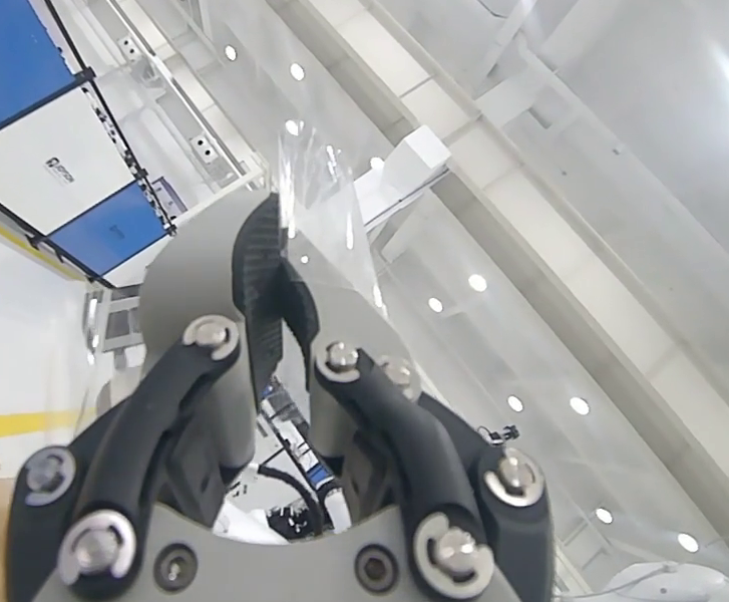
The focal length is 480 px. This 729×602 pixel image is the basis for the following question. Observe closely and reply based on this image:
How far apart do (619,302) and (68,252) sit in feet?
16.066

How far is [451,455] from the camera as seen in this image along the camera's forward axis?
7.9 centimetres

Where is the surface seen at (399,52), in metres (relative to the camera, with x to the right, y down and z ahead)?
(0.377, -2.456, 4.586)

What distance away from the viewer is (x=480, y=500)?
0.078 m

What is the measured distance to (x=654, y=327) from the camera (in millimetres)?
4607

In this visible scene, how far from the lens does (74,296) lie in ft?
12.418

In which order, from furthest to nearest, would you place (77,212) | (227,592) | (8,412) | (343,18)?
(343,18) → (77,212) → (8,412) → (227,592)

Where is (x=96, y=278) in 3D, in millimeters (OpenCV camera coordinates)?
(-2797, -203, 4675)

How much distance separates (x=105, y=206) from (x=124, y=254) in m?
1.036

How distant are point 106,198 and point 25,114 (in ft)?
4.162

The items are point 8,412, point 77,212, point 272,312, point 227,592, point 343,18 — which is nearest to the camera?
point 227,592

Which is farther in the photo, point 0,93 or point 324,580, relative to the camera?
point 0,93

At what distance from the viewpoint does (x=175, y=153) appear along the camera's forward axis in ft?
22.488

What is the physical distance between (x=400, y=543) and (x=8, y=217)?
13.206 feet

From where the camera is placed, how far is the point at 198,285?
0.103 meters

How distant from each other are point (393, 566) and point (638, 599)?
1.883 feet

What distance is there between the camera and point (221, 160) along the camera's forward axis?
7133 millimetres

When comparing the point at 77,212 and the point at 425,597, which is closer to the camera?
the point at 425,597

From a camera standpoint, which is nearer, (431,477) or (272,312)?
(431,477)

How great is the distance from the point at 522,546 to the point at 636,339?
5019 millimetres

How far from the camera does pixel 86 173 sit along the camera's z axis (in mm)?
3229

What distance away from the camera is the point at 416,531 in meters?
0.069

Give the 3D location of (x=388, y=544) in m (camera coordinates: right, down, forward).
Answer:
(0.003, 0.032, 0.069)
